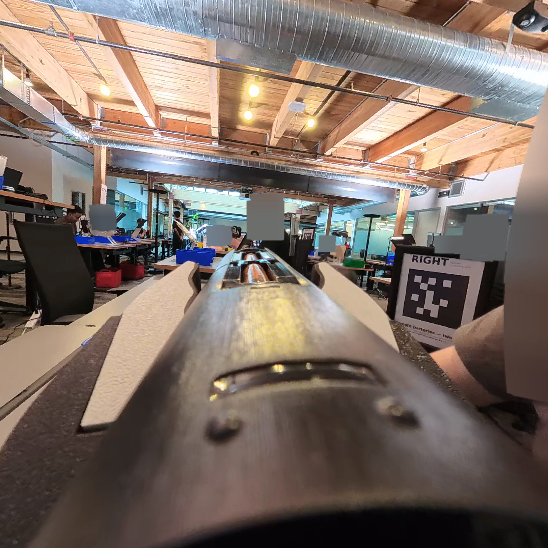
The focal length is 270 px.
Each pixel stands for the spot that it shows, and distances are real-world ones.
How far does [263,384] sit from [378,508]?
2.8 cm

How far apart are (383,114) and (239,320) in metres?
5.631

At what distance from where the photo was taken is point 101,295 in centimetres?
381.0

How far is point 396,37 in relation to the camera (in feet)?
7.518

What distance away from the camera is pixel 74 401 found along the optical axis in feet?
0.198

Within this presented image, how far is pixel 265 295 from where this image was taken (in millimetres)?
81

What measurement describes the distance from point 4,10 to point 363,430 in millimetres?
5319

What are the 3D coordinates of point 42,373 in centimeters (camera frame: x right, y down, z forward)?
(-43.1, 18.7, 47.3)

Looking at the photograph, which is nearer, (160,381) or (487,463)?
(487,463)

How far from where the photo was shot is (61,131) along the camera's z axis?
4.755 meters

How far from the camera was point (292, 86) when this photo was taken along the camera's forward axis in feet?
13.254

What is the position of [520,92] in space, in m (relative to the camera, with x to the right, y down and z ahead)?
(2.289, -1.683, 2.748)

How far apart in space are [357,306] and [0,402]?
55.9 cm

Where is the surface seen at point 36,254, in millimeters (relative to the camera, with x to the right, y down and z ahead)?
(-1009, -78, 1097)

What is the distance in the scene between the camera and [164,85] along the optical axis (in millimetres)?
4608

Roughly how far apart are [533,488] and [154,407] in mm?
53

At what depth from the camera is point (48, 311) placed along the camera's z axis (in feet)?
3.590

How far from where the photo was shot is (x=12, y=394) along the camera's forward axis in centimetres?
40.4
